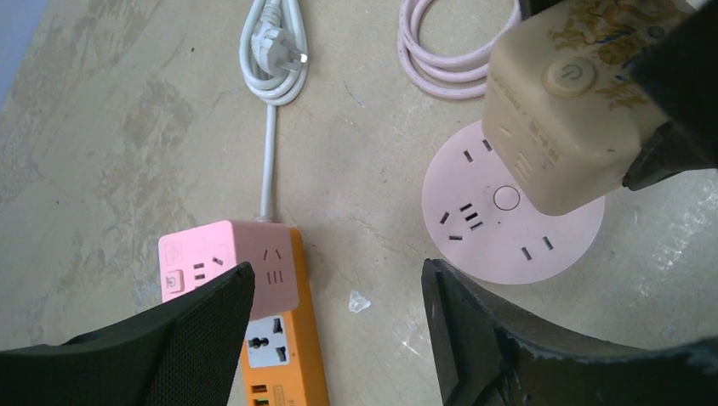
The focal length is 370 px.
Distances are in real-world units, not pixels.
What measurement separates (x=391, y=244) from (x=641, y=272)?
0.500 feet

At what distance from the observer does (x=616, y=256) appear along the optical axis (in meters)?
0.21

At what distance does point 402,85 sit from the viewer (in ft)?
0.89

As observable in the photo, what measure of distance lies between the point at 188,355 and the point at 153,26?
0.40 m

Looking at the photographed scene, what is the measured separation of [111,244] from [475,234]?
1.167ft

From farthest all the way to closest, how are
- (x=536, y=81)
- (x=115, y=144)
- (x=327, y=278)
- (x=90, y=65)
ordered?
1. (x=90, y=65)
2. (x=115, y=144)
3. (x=327, y=278)
4. (x=536, y=81)

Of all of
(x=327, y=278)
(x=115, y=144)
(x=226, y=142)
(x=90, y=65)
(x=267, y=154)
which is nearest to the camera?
(x=327, y=278)

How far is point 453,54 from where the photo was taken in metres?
0.26

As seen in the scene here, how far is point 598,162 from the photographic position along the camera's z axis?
100 mm

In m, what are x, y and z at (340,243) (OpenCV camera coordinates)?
(-0.014, 0.031, 0.279)

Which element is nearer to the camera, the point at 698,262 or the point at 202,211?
the point at 698,262

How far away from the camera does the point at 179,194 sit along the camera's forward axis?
0.34 m

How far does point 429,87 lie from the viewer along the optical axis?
25.9cm

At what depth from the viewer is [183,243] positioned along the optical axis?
21.7cm

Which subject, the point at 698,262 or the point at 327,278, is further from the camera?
the point at 327,278

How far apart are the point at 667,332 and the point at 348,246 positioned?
201 millimetres

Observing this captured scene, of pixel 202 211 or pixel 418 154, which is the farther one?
pixel 202 211

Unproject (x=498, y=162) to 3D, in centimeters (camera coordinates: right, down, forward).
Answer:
(8.3, -2.4, 21.5)

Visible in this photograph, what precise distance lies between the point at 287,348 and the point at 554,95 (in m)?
0.23

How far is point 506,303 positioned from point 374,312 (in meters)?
0.18

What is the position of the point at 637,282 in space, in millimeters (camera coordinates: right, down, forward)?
(163, 46, 208)

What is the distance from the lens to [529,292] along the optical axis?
0.23 metres

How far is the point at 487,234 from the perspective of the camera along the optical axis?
8.42 inches
